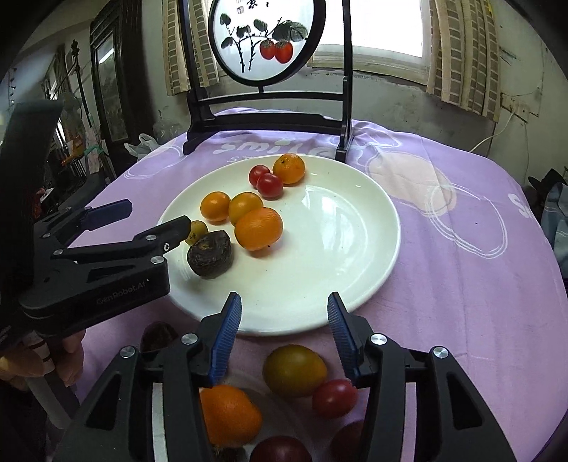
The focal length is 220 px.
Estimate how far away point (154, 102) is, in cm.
111.0
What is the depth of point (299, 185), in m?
0.29
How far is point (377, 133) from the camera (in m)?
0.41
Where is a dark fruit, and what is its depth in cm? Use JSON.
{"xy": [209, 257], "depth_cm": 18.5}
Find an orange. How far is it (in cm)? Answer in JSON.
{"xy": [259, 228], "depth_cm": 18.8}
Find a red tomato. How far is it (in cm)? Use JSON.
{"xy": [334, 398], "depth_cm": 10.7}
